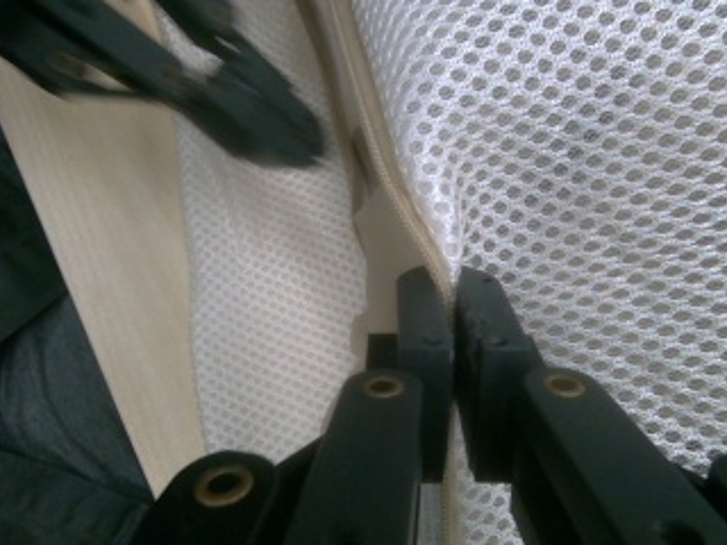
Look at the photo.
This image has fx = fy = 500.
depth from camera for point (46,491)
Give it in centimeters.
26.6 centimeters
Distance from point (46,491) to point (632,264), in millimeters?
298 millimeters
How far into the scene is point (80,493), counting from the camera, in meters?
0.268 meters
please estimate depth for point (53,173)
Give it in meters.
0.221 meters
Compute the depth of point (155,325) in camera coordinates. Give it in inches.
8.1 inches
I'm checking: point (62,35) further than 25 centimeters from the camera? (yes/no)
No
